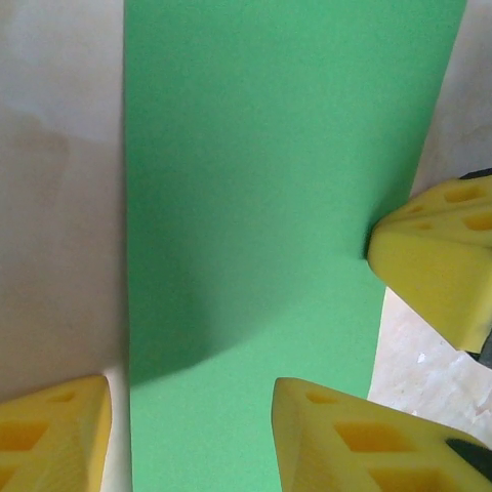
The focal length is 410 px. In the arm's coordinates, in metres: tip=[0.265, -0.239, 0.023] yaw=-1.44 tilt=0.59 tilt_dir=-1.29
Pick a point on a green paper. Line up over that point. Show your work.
Green paper: pixel (280, 115)
Spot straight below the gripper: (169, 372)
Error right in the picture ≈ 0.029 m
Error up in the picture ≈ 0.061 m
Picture right, in the arm's axes = (cos(yaw), sin(yaw)) = (cos(-1.44), sin(-1.44)) = (0.130, -0.991)
Picture up, in the arm's axes = (-sin(yaw), cos(yaw)) = (0.991, 0.130)
Move = error right * picture right + error up * picture up = 0.029 * (0.130, -0.991) + 0.061 * (0.991, 0.130) = (0.064, -0.021) m
Target = tip + move = (0.265, -0.239) + (0.064, -0.021) = (0.329, -0.260) m
Length of the move = sqrt(0.064^2 + (-0.021)^2) = 0.067 m
Already lined up (within 0.02 m)? 0.067 >= 0.02, so no
